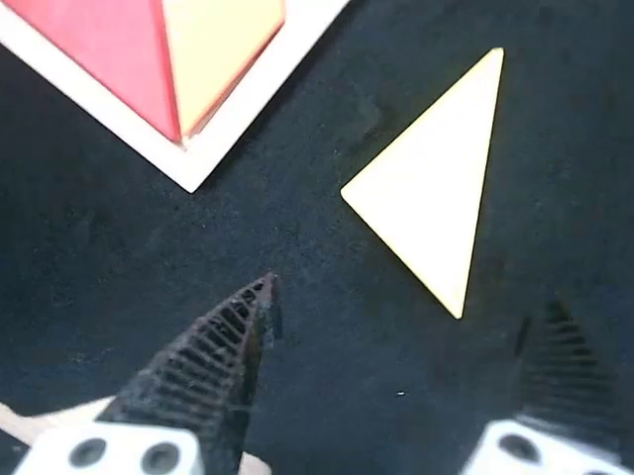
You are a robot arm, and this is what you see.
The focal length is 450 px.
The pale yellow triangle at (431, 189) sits 0.168 m from the camera.
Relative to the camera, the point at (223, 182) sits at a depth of 0.165 m.
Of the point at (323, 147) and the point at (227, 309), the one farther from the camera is the point at (323, 147).
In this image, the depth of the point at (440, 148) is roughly 0.163 m.
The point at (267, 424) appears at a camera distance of 0.201 m.
